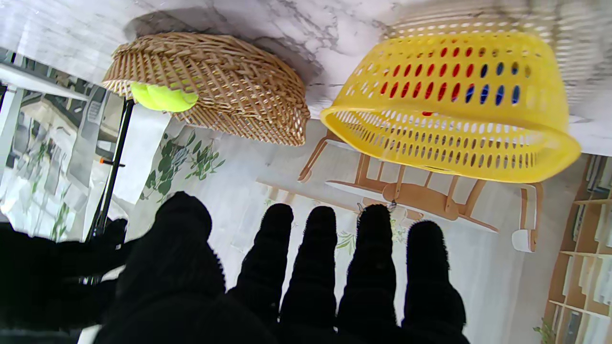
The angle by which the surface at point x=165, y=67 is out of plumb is 7°.
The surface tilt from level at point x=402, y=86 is 77°.
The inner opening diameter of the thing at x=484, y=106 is 16.6 cm.
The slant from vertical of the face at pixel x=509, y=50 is 26°.
